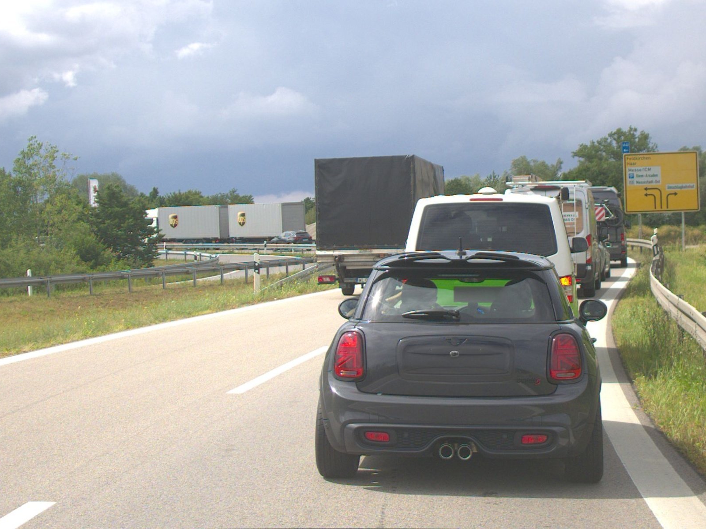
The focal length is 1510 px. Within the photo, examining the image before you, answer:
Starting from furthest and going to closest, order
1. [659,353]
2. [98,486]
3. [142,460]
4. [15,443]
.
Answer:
[659,353], [15,443], [142,460], [98,486]

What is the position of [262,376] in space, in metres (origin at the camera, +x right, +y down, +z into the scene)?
(-0.98, 1.21, 16.40)

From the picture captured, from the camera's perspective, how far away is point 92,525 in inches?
312

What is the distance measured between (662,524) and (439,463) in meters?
1.31

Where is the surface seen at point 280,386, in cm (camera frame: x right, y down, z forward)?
(-74, 123, 1530)

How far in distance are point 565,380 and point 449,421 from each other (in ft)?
2.32

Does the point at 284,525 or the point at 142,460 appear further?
the point at 142,460

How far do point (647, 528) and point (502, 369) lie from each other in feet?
4.43

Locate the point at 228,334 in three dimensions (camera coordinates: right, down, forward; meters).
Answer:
(-1.90, 1.07, 23.12)

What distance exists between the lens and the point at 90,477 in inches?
370

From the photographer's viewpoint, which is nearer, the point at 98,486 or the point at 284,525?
the point at 284,525

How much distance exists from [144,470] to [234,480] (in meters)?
0.78

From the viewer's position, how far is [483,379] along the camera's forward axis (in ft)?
29.2

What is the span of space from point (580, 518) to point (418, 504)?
0.94 meters

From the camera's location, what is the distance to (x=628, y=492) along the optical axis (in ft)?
29.5

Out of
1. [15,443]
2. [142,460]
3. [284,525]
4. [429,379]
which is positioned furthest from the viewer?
[15,443]

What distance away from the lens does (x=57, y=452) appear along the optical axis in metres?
10.7

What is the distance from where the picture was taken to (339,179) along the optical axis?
3433 cm

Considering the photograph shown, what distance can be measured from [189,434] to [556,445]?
3.80m

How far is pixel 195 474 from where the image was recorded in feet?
31.6

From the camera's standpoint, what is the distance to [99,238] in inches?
3137

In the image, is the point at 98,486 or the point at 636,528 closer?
the point at 636,528

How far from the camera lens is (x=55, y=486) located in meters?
9.24
